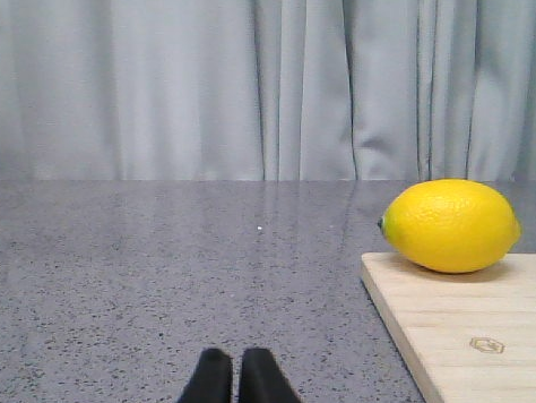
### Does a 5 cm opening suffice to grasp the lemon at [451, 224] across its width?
No

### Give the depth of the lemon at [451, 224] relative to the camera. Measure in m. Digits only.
0.365

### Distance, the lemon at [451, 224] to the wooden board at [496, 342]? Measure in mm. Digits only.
88

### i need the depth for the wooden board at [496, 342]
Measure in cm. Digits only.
30.4

